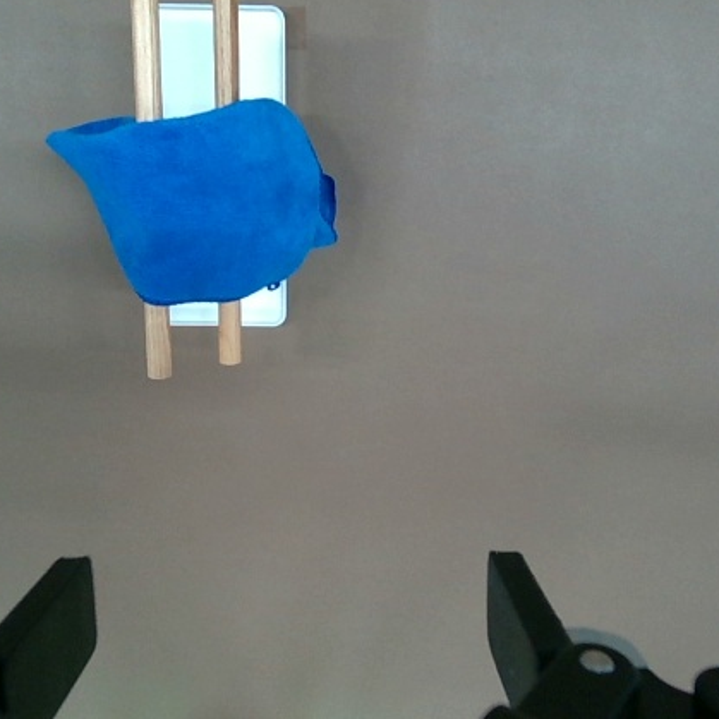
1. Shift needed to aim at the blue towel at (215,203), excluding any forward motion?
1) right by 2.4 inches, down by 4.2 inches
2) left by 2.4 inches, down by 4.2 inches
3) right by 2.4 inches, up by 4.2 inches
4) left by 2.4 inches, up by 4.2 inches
4
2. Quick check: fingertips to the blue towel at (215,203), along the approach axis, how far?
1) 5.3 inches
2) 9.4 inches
2
